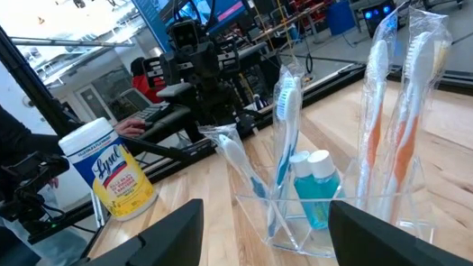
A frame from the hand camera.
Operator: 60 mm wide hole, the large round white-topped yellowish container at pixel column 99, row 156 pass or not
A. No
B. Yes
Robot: A
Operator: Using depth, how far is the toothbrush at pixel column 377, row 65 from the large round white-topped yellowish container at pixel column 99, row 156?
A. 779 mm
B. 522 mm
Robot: B
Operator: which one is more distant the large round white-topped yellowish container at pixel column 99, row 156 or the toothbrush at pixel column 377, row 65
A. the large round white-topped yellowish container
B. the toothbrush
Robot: A
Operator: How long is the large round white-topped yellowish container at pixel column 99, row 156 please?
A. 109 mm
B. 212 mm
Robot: B
